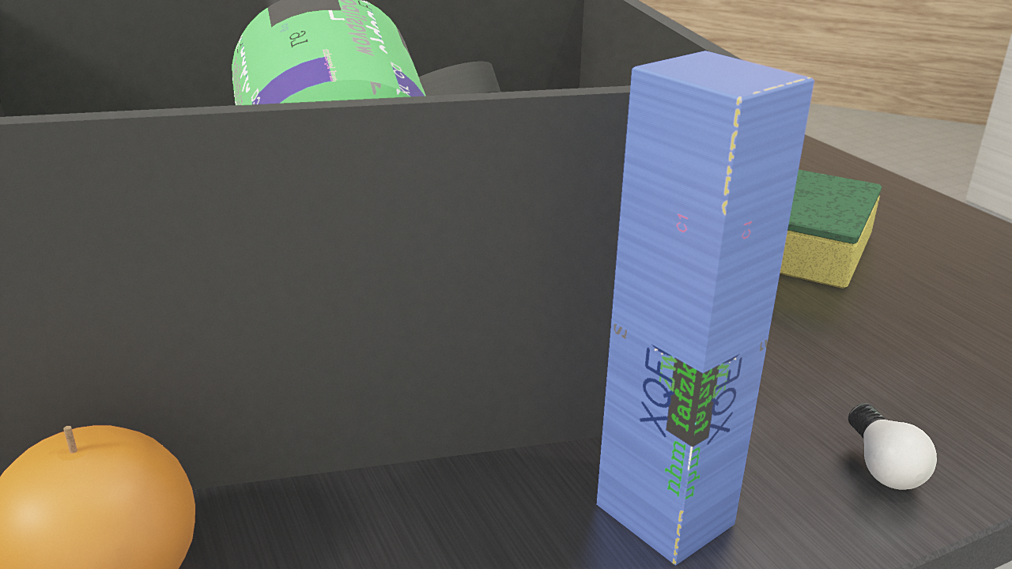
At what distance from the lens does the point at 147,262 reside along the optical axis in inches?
13.58

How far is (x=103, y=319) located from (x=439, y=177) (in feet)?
0.47

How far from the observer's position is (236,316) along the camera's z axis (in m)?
0.36

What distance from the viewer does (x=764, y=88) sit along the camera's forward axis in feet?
0.92

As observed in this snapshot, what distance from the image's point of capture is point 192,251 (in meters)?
0.35

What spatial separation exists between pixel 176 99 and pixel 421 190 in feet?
0.92

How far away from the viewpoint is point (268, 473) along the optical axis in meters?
0.40

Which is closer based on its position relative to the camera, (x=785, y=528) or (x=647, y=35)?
(x=785, y=528)

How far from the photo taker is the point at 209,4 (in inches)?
21.28

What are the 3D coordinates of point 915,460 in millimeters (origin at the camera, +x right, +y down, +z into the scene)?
(177, 76, 388)

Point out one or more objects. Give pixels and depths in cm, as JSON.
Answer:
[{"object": "bulb", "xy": [893, 449], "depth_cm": 39.1}, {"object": "box", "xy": [695, 289], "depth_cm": 30.9}]

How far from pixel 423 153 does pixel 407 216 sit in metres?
0.03

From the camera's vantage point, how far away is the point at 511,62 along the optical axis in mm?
597

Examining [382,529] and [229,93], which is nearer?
[382,529]

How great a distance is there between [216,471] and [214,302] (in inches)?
3.35

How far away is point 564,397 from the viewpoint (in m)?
0.42

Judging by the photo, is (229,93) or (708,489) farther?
(229,93)

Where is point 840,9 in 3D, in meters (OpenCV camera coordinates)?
(1.074, -0.884, 2.896)
